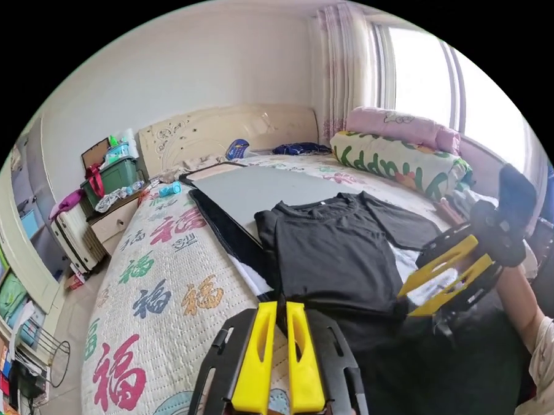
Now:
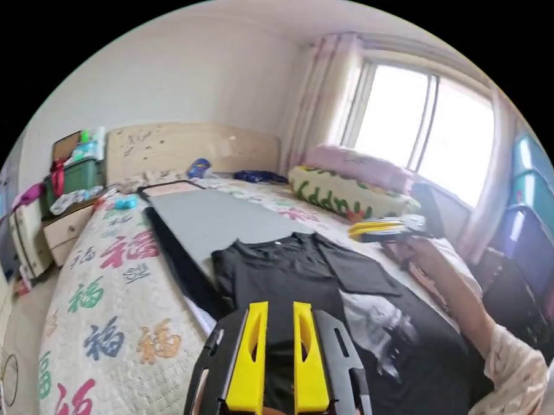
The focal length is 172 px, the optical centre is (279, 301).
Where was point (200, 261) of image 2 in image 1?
[244, 225]
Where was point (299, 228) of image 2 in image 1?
[345, 189]
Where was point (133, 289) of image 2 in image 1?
[181, 255]
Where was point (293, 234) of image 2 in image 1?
[339, 194]
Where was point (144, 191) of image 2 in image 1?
[187, 177]
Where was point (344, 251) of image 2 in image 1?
[395, 209]
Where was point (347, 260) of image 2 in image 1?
[398, 218]
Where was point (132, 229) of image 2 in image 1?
[179, 209]
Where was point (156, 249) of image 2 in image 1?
[203, 221]
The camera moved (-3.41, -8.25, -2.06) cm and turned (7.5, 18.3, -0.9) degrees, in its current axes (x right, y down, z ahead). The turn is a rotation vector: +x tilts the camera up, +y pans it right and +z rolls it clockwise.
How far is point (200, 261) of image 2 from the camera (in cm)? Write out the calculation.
In image 1: (244, 225)
Lens distortion: too large to triangulate
Depth ≈ 72.1 cm
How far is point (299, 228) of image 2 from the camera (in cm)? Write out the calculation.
In image 1: (345, 189)
Lens distortion: too large to triangulate
Depth ≈ 127.1 cm
